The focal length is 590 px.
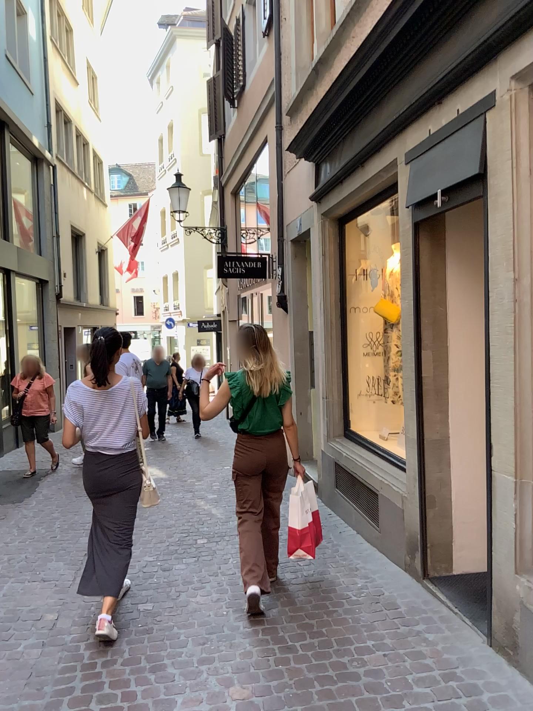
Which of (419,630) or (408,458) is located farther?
(408,458)

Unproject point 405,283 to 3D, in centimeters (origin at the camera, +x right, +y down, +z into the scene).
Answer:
(83, -42, 358)

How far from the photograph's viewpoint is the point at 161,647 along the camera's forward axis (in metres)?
2.96

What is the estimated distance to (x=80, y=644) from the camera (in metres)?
3.04

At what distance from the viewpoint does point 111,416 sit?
10.6ft

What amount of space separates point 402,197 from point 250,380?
141 cm

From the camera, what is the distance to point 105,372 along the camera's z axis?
126 inches

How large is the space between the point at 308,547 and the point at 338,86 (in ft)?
10.0

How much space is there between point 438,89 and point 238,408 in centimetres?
201

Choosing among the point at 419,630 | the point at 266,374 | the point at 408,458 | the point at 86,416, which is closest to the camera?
the point at 419,630

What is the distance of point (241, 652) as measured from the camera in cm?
286

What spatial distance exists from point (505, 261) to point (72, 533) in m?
3.91

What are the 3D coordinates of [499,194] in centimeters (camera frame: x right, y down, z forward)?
(99, -68, 252)

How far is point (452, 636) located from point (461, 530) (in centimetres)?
80

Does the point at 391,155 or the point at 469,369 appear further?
the point at 391,155

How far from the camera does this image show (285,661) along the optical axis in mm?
2752

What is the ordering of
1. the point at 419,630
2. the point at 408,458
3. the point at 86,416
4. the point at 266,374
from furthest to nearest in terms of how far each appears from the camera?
the point at 408,458
the point at 266,374
the point at 86,416
the point at 419,630

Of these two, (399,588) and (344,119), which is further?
(344,119)

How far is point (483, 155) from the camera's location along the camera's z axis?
2.66m

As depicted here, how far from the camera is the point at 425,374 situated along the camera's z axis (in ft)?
11.8

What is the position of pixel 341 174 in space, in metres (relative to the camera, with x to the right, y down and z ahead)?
(0.57, -1.37, 4.56)

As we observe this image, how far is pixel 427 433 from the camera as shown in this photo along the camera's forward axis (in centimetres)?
359

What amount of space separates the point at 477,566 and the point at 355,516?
1.32 metres
